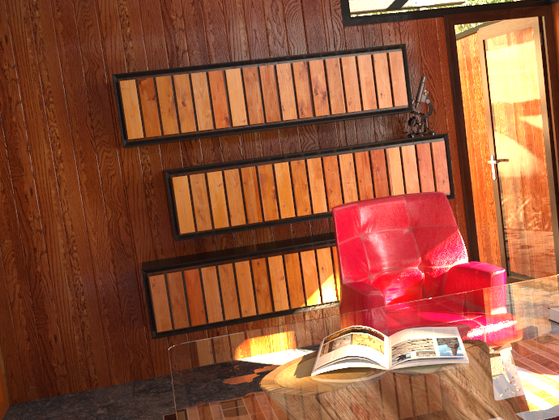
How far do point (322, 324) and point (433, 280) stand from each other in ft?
3.28

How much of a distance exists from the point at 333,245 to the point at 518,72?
6.35 feet

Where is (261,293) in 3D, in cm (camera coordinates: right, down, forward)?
(-10, 47, 403)

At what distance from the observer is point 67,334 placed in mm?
4166

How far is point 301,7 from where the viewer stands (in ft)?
14.1

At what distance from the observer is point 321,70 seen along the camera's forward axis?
401 cm

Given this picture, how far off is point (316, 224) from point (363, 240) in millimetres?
1076

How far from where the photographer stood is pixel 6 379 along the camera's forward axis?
4.12 m

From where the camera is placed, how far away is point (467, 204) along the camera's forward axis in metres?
4.56

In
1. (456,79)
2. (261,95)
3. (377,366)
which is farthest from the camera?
(456,79)

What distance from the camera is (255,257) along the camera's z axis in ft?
13.3

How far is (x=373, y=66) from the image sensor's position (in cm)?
408

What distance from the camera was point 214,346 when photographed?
7.82 feet

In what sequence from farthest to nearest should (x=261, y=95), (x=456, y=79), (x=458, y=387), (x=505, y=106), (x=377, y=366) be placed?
(x=505, y=106) > (x=456, y=79) > (x=261, y=95) > (x=377, y=366) > (x=458, y=387)

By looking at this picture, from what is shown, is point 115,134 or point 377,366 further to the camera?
point 115,134

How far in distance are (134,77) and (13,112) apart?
74cm

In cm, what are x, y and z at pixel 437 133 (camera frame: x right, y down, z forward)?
(100, -48, 450)

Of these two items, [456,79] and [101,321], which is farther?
[456,79]

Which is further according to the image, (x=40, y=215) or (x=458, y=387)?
(x=40, y=215)

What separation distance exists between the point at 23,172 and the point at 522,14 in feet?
10.5

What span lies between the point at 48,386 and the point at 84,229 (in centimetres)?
92

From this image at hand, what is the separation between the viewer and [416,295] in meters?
3.39

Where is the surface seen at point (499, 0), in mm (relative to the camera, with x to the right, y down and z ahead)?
(1402, -1335, 4539)
